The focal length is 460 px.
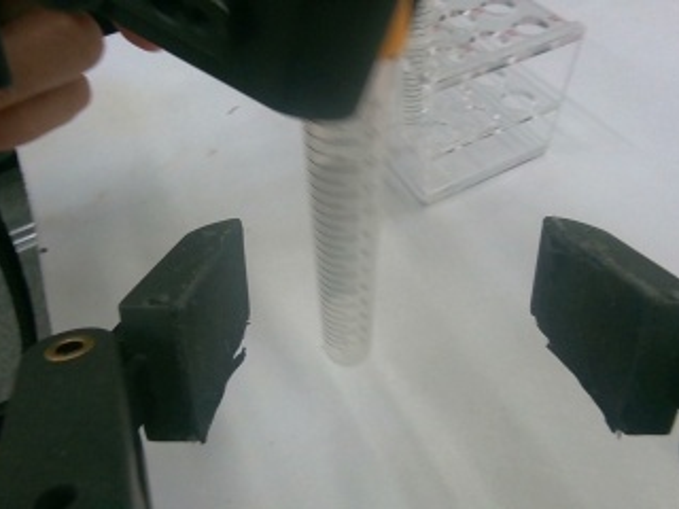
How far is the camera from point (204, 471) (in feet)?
0.568

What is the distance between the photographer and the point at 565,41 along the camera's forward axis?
0.654 feet

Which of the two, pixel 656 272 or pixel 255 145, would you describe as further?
pixel 255 145

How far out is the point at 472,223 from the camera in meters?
0.230

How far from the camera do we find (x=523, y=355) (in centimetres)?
18.7

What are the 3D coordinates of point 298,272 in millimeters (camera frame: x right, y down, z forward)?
(-20, 9, 222)

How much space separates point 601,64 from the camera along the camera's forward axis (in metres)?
0.299

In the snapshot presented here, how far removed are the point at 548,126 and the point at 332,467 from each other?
0.721ft

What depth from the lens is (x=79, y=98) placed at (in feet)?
0.484

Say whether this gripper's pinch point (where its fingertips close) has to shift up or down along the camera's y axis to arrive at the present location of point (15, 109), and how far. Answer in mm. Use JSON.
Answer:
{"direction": "up", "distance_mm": 48}

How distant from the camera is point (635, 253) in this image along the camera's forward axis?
81 mm

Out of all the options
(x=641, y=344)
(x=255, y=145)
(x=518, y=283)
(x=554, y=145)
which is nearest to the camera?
(x=641, y=344)

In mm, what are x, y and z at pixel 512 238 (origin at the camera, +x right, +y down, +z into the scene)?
(85, -8, 222)

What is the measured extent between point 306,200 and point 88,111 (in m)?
0.181

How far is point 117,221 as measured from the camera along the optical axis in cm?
25.5

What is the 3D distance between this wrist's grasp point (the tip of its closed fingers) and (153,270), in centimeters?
5.5

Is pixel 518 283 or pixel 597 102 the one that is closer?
pixel 518 283

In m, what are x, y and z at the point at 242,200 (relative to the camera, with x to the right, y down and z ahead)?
(-0.052, -0.030, 0.255)

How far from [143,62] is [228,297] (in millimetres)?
326

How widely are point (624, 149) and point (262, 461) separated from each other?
245mm

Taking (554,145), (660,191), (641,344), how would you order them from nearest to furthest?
(641,344) < (660,191) < (554,145)

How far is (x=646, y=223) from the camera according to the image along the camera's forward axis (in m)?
0.219

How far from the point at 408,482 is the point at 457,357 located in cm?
5.3

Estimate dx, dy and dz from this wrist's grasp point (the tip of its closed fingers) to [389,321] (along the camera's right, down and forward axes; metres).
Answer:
(0.009, 0.023, 0.091)

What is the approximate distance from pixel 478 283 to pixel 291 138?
14.4 cm

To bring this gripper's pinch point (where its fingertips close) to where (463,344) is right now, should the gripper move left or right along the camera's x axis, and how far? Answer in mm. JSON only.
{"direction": "right", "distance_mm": 39}

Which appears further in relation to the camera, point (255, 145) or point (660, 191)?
point (255, 145)
